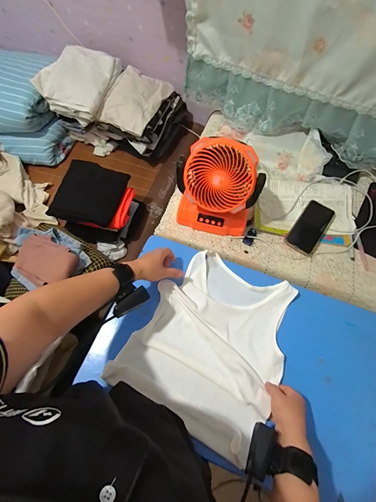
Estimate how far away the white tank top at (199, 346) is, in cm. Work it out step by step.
Edges: (288, 282), (189, 433)
Physical size ≈ 39.9 cm
Size in pixels = √((288 - 189)² + (433 - 282)²) = 181 px
Focal length ≈ 250 px
Depth = focal length × physical size / size in pixels = 250 × 39.9 / 181 = 55.1 cm
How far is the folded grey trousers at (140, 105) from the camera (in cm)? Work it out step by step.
Edges: (148, 76), (122, 131)
Physical size ≈ 26.5 cm
Size in pixels = √((148 - 122)² + (131 - 76)²) = 61 px
Depth = focal length × physical size / size in pixels = 250 × 26.5 / 61 = 108.6 cm
